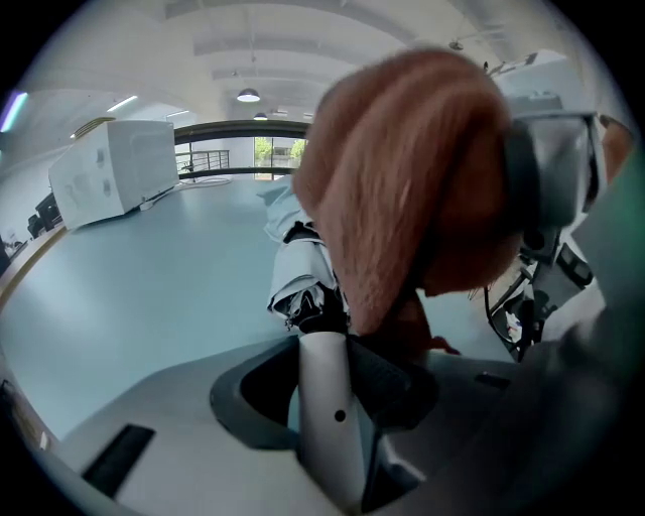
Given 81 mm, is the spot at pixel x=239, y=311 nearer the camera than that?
no

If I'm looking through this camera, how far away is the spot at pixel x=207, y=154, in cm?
385.9 cm

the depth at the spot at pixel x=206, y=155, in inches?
150.6 in

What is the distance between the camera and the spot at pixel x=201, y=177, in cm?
59.2 cm

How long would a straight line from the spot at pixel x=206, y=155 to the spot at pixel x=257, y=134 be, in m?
5.748 m

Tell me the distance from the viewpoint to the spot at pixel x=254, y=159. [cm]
480.9 cm

